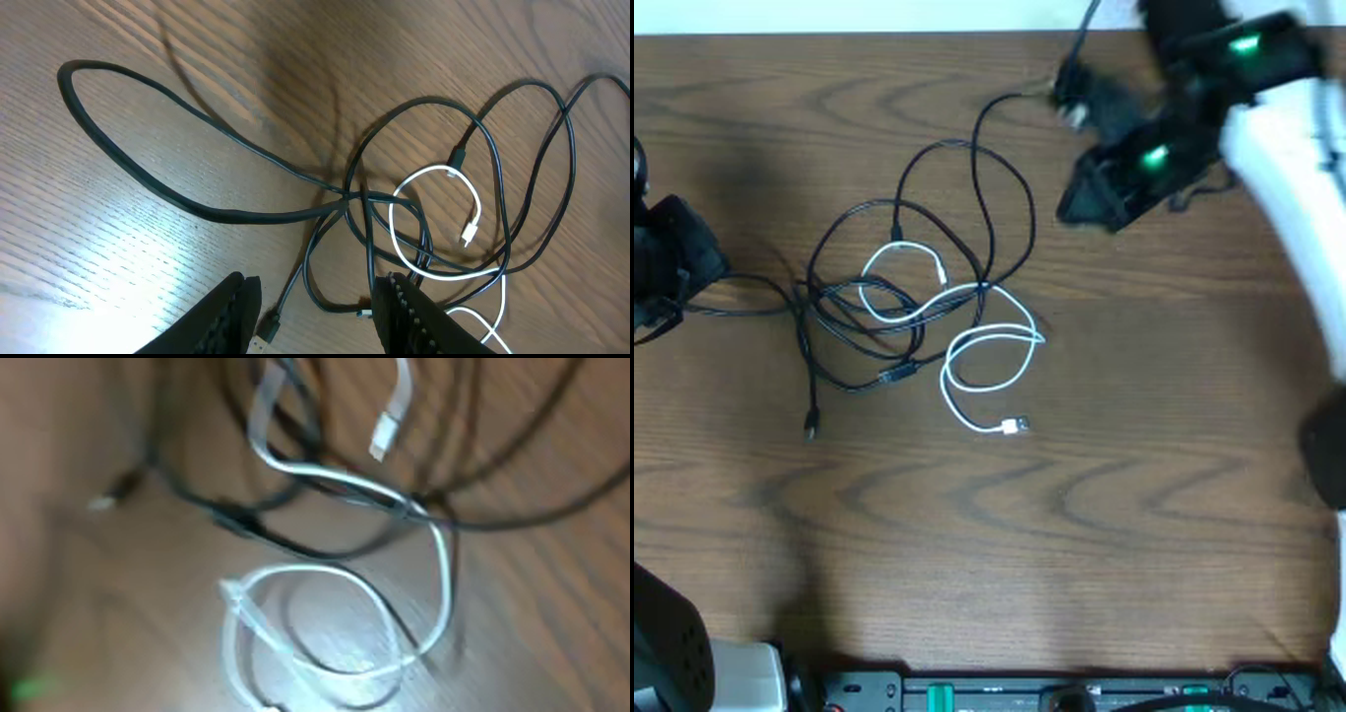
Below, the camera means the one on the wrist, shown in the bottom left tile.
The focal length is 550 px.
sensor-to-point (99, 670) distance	409 mm
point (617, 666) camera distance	247 mm
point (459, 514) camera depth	287 mm
